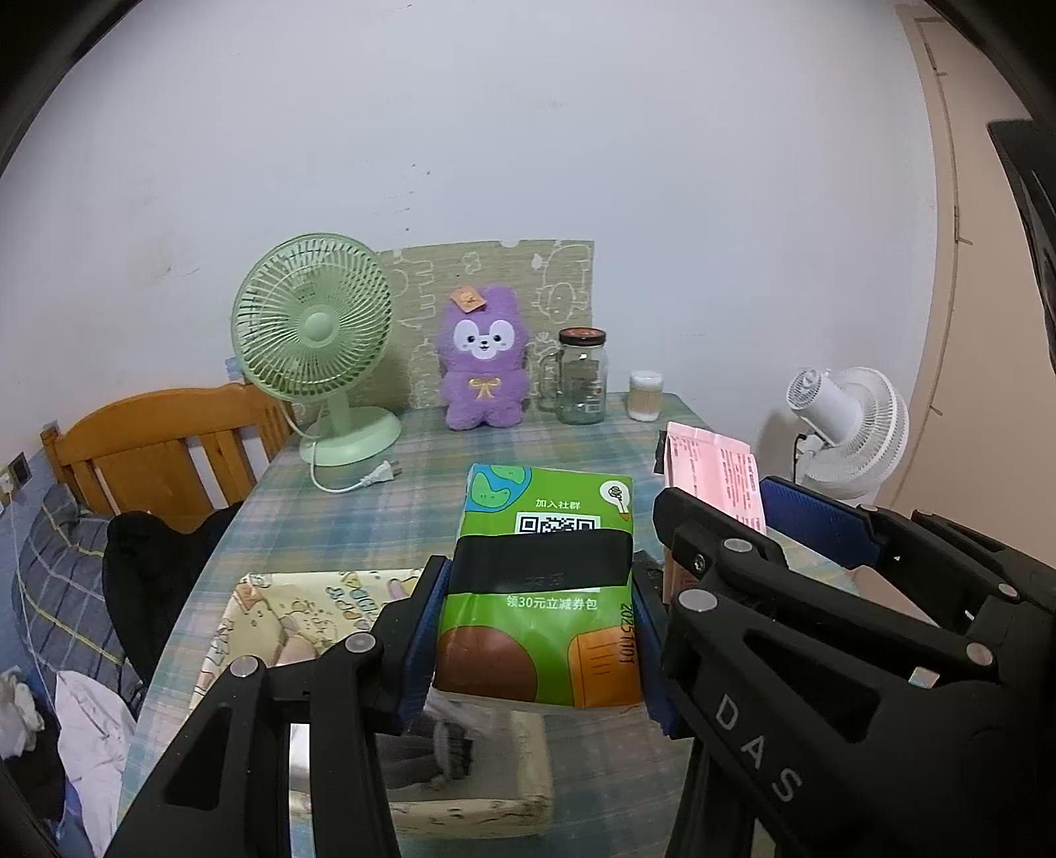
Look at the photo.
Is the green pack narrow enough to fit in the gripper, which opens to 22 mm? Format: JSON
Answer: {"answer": false}
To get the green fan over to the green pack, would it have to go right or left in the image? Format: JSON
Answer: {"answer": "right"}
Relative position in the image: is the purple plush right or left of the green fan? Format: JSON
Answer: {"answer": "right"}
